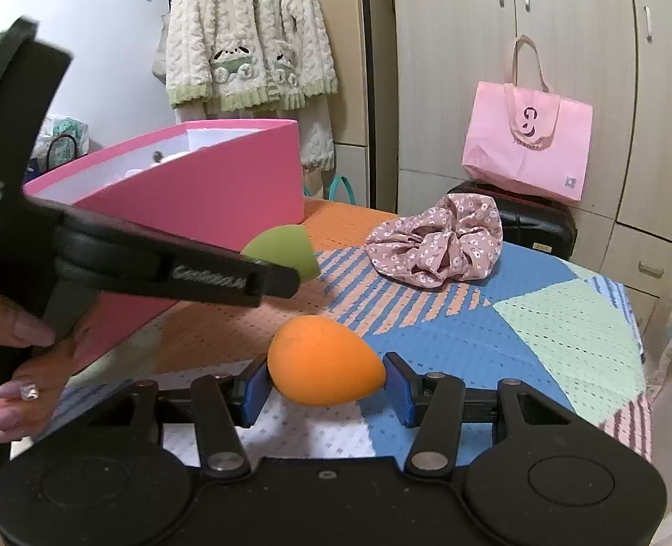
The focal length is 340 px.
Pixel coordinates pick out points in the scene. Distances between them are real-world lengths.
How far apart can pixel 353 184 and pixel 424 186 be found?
34.4 cm

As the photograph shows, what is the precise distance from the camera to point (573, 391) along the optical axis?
0.167 m

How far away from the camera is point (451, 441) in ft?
0.204

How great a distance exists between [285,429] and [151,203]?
0.555 feet

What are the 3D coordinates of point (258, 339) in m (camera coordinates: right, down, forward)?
(-0.050, 0.043, 0.220)

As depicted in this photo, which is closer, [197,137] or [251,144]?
[251,144]

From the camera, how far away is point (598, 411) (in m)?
0.152

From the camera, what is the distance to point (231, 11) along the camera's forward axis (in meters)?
0.744

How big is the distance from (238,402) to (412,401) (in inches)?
2.12

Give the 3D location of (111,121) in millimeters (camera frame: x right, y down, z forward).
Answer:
(-921, -639, 1119)

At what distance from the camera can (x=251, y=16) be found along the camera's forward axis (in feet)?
2.591

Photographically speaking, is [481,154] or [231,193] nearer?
[231,193]

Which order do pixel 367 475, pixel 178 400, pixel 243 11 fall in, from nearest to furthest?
pixel 367 475
pixel 178 400
pixel 243 11

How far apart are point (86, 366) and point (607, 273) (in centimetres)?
116.4

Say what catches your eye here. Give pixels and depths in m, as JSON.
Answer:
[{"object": "mat", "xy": [540, 329], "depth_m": 0.215}, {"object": "scrunchie", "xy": [438, 246], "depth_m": 0.248}, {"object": "cream knitted cardigan", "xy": [248, 41], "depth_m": 0.810}, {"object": "pink box", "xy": [211, 195], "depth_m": 0.255}, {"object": "orange egg-shaped sponge", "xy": [325, 366], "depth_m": 0.124}, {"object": "green sponge", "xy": [283, 250], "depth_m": 0.206}]

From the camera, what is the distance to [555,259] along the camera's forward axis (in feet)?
0.980

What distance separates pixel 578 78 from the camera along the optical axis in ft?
2.030

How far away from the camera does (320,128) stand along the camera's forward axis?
1.179 metres
